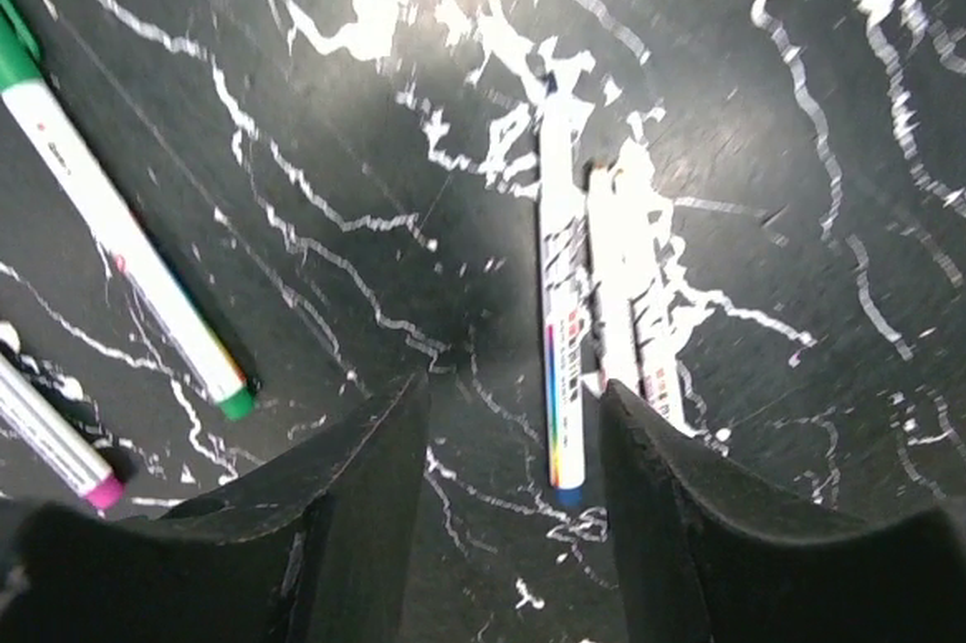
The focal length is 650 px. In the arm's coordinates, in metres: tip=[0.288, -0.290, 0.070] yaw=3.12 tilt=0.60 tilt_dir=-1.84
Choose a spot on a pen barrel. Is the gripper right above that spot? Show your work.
Pen barrel: pixel (30, 101)
Going straight down, the gripper lands at: (484, 318)
Offset right in the picture ≈ -0.111 m
Offset up in the picture ≈ 0.064 m
Picture right, in the arm's axes = (cos(yaw), sin(yaw)) = (cos(3.12), sin(3.12)) = (-1.000, 0.022)
Picture up, in the arm's axes = (-sin(yaw), cos(yaw)) = (-0.022, -1.000)
Move = offset right × picture right + offset up × picture up = -0.111 × (-1.000, 0.022) + 0.064 × (-0.022, -1.000) = (0.110, -0.066) m
New position = tip + move = (0.288, -0.290) + (0.110, -0.066) = (0.398, -0.356) m
Length of the move = √(0.110² + (-0.066)²) = 0.128 m
Lined up (within 0.02 m)? 0.128 ≥ 0.02, so no
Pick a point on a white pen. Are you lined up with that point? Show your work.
White pen: pixel (556, 222)
Going straight down, the gripper lands at: (484, 318)
Offset right in the picture ≈ 0.019 m
Offset up in the picture ≈ 0.030 m
Picture right, in the arm's axes = (cos(yaw), sin(yaw)) = (cos(3.12), sin(3.12)) = (-1.000, 0.022)
Picture up, in the arm's axes = (-sin(yaw), cos(yaw)) = (-0.022, -1.000)
Move = offset right × picture right + offset up × picture up = 0.019 × (-1.000, 0.022) + 0.030 × (-0.022, -1.000) = (-0.020, -0.030) m
New position = tip + move = (0.288, -0.290) + (-0.020, -0.030) = (0.268, -0.320) m
Length of the move = √((-0.020)² + (-0.030)²) = 0.036 m
Lined up (within 0.02 m)? 0.036 ≥ 0.02, so no
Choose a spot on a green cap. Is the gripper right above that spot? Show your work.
Green cap: pixel (237, 407)
Going straight down, the gripper lands at: (484, 318)
Offset right in the picture ≈ -0.074 m
Offset up in the picture ≈ -0.022 m
Picture right, in the arm's axes = (cos(yaw), sin(yaw)) = (cos(3.12), sin(3.12)) = (-1.000, 0.022)
Picture up, in the arm's axes = (-sin(yaw), cos(yaw)) = (-0.022, -1.000)
Move = offset right × picture right + offset up × picture up = -0.074 × (-1.000, 0.022) + (-0.022) × (-0.022, -1.000) = (0.074, 0.020) m
New position = tip + move = (0.288, -0.290) + (0.074, 0.020) = (0.362, -0.270) m
Length of the move = √(0.074² + 0.020²) = 0.077 m
Lined up (within 0.02 m)? 0.077 ≥ 0.02, so no
